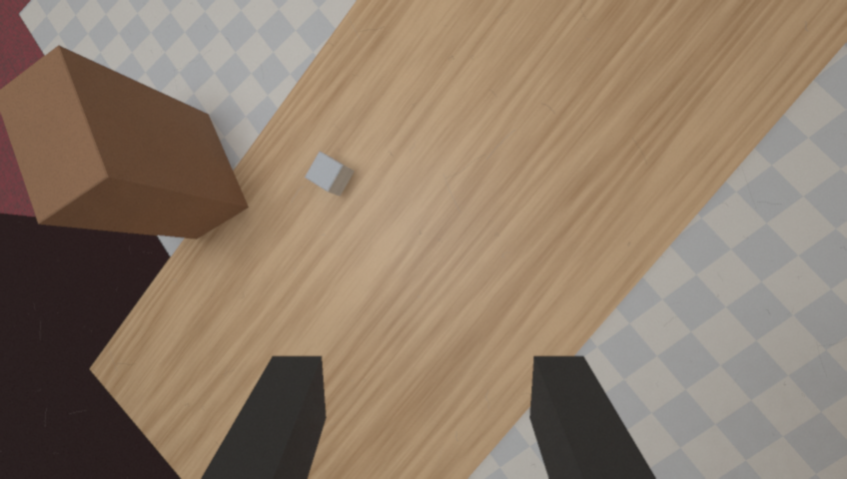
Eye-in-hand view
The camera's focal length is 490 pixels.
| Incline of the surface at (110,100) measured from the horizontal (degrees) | 90 |
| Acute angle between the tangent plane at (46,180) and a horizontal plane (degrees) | 0 |
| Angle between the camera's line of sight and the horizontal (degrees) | 74 |
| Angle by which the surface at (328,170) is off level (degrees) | 0 |
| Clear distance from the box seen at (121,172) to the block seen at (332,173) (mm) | 72 |
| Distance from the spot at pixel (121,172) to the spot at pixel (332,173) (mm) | 149 |
